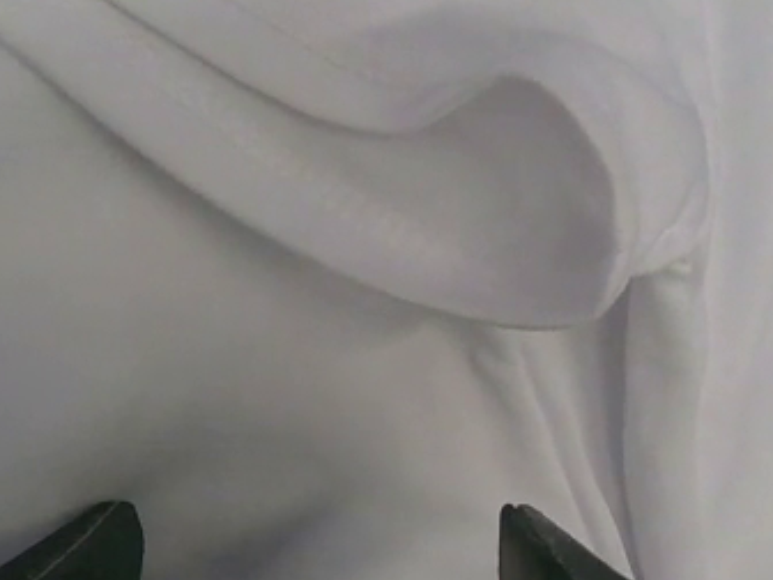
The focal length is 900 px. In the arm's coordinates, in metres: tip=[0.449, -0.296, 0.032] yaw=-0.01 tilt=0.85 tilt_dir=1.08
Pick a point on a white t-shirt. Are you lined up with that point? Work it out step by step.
White t-shirt: at (320, 187)
Going straight down, the gripper lands at: (270, 496)
Offset right in the picture ~ 0.008 m
Offset up in the picture ~ 0.056 m
Picture right, in the arm's axes = (cos(yaw), sin(yaw)) = (cos(-0.01), sin(-0.01)) = (1.000, -0.010)
Picture up, in the arm's axes = (-sin(yaw), cos(yaw)) = (0.010, 1.000)
Move = offset right * picture right + offset up * picture up = 0.008 * (1.000, -0.010) + 0.056 * (0.010, 1.000) = (0.009, 0.056) m
New position = tip + move = (0.449, -0.296) + (0.009, 0.056) = (0.458, -0.240) m
Distance to move = sqrt(0.009**2 + 0.056**2) = 0.057 m
Lined up (within 0.02 m)? 0.057 >= 0.02, so no
